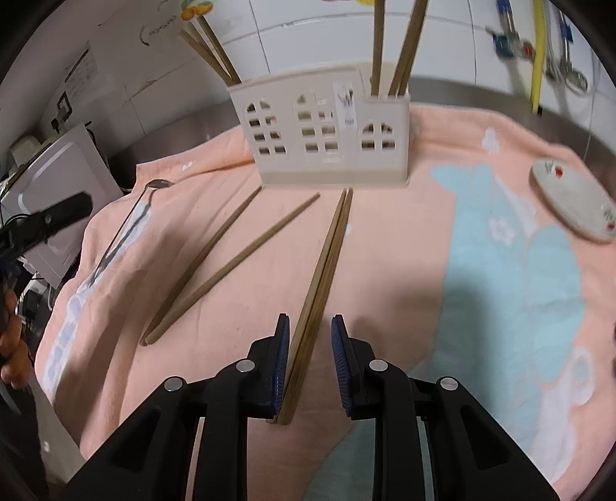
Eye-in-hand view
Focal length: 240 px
Q1. So how far is point (x=379, y=366) from the towel at (x=404, y=270)?
[A] 4.7 in [B] 2.4 in [C] 1.2 in
A1. A

Q2. So how far is point (x=275, y=140) from point (x=355, y=426)?
[A] 10.8 in [B] 20.5 in
A2. A

Q3. So how far is point (x=136, y=131) from point (x=245, y=271)?
[A] 42.2 in [B] 91.6 in [C] 19.4 in
A3. C

